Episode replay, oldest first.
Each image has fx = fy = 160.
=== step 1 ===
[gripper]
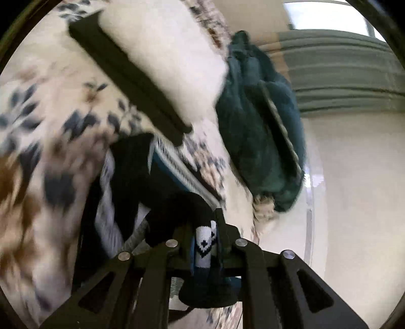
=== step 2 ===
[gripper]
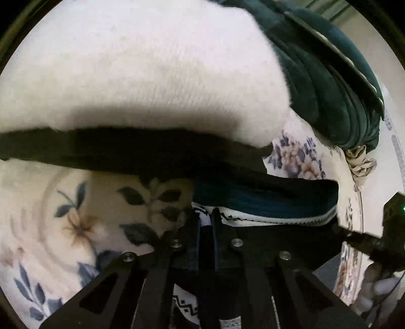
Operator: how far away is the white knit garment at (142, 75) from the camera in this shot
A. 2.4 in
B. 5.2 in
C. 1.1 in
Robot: A
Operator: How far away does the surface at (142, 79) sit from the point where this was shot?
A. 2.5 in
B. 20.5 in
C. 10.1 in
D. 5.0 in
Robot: A
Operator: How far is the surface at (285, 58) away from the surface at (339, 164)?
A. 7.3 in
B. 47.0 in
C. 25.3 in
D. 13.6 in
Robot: D
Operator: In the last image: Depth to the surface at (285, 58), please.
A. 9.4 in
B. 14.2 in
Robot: A
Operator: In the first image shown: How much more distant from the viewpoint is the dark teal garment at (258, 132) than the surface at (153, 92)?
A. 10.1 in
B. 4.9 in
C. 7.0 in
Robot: A
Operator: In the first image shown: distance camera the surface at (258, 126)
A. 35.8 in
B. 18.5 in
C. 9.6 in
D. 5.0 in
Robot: B
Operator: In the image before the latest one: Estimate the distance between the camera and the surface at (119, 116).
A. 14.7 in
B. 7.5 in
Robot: B
